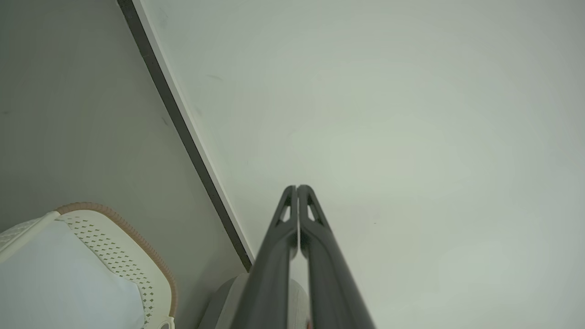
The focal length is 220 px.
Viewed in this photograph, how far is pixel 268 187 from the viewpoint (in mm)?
800

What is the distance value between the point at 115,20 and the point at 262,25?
38.6 centimetres

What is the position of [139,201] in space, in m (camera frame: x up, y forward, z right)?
(-0.070, 0.561, -0.392)

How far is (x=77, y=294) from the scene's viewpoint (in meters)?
0.36

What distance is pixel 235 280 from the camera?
2.411 feet

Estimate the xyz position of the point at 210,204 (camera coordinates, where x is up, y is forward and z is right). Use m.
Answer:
(-0.113, 0.848, -0.315)

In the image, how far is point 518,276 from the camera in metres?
0.86

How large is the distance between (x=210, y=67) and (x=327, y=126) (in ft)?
1.23

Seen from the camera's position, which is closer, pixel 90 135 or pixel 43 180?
pixel 43 180

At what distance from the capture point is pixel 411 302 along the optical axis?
3.318 feet

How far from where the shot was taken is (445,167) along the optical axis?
0.69 meters

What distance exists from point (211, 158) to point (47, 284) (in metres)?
0.52

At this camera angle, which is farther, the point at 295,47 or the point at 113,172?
the point at 295,47

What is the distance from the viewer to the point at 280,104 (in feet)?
2.15

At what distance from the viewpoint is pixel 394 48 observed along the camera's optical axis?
55.8 cm

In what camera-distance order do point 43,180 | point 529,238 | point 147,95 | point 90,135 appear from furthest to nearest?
point 529,238, point 147,95, point 90,135, point 43,180

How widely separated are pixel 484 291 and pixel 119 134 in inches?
56.60

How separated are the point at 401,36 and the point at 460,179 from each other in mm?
475

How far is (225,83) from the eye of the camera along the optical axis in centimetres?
64.7

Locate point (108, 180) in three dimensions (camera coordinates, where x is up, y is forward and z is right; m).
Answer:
(-0.013, 0.491, -0.417)

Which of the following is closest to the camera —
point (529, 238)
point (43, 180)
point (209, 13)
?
point (43, 180)

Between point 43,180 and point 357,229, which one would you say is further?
point 357,229

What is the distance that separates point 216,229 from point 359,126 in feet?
2.10
